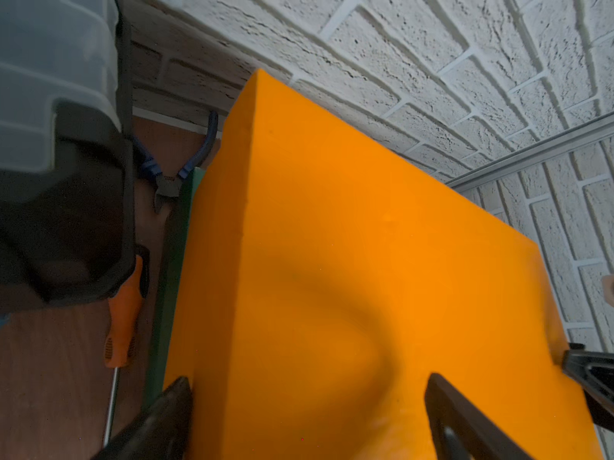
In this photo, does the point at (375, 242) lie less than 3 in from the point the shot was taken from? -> Nope.
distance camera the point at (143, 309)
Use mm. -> 254 mm.
